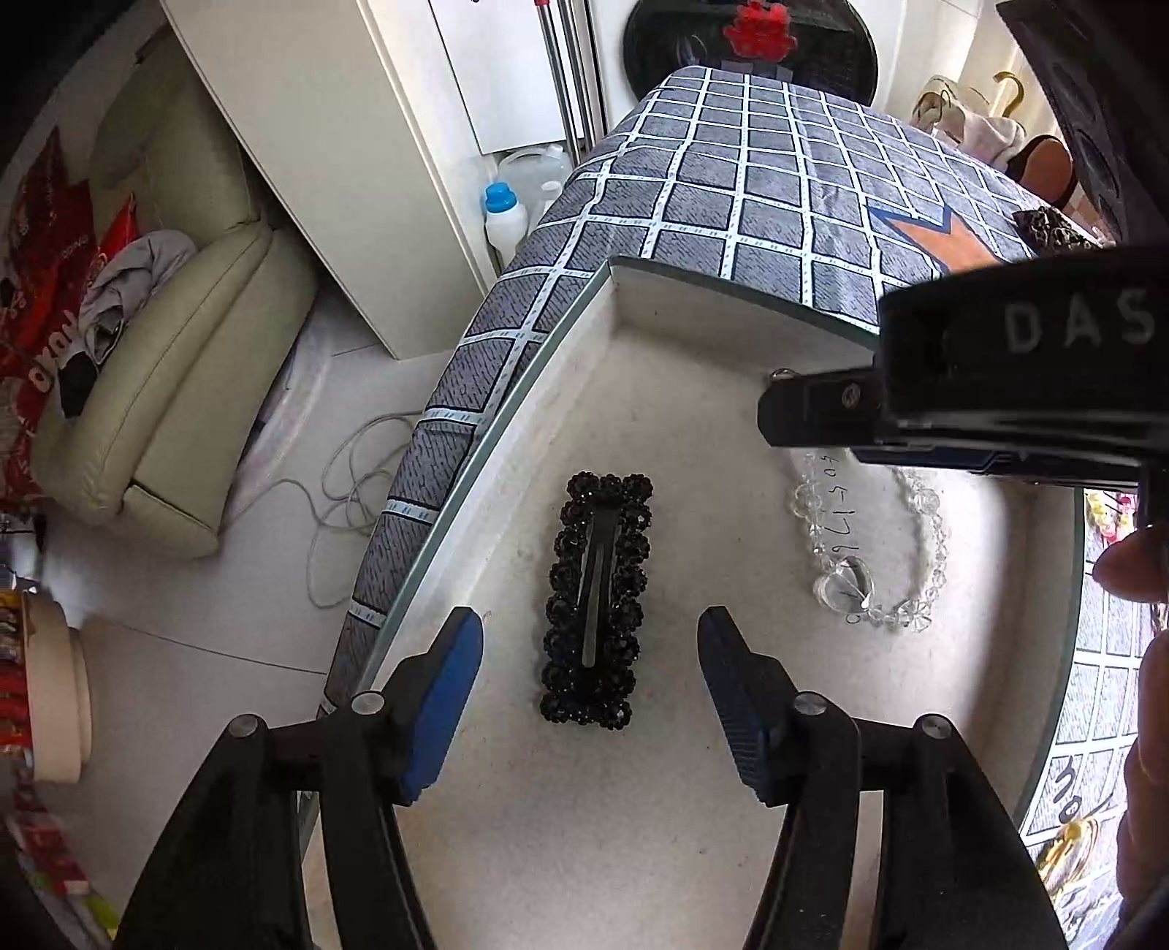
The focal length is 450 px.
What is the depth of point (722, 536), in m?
0.141
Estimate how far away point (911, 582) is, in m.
0.124
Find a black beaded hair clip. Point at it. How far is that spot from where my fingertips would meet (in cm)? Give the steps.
Where the fingertips would meet: pixel (588, 616), depth ≈ 13.1 cm
Black beaded hair clip: pixel (598, 579), depth ≈ 13.4 cm
Ahead = object depth - fingertip depth = 13.4 - 13.1 = 0.3 cm
Right of the fingertips ≈ 0.3 cm
Down from the fingertips ≈ -1.1 cm
Total distance = sqrt(ahead^2 + right^2 + down^2) = sqrt(0.3^2 + 0.3^2 + (-1.1)^2) = 1.2 cm
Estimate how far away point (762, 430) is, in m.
0.127
